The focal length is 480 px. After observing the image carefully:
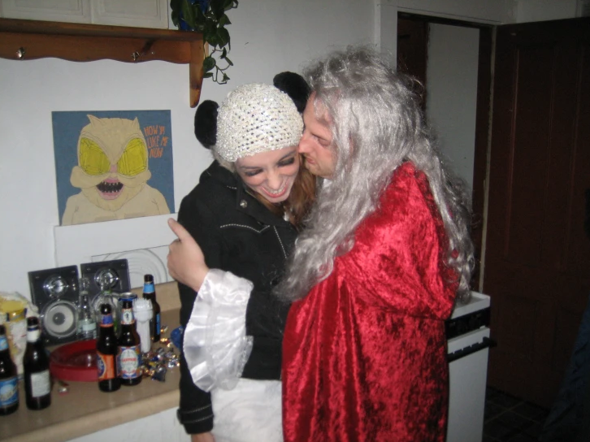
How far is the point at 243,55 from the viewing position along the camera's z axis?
1918 millimetres

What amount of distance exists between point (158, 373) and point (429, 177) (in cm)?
92

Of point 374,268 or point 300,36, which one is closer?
point 374,268

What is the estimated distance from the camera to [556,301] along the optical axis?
2476 millimetres

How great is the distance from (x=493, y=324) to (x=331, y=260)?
209 centimetres

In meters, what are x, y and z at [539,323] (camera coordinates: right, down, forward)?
(1.31, 0.55, 2.56)

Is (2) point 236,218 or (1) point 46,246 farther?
(1) point 46,246

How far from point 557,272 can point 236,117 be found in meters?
2.07

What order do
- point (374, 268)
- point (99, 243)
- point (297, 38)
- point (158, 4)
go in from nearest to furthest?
point (374, 268)
point (158, 4)
point (99, 243)
point (297, 38)

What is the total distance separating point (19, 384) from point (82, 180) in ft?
2.18

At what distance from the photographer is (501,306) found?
273 centimetres

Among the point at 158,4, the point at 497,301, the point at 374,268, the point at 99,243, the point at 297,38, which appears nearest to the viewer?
the point at 374,268

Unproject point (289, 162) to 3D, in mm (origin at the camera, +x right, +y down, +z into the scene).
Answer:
(-13, -140, 1138)

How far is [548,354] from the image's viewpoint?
253 centimetres

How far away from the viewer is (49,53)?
4.56 ft

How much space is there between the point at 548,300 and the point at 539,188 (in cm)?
59

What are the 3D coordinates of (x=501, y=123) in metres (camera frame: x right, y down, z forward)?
(1.13, -0.53, 2.62)

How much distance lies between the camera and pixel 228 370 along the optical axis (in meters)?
1.08

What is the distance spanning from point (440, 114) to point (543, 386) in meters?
1.70

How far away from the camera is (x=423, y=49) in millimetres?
3059

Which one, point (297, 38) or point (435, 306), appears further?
point (297, 38)

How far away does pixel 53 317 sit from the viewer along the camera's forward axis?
156 cm

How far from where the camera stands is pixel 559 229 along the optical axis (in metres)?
2.40
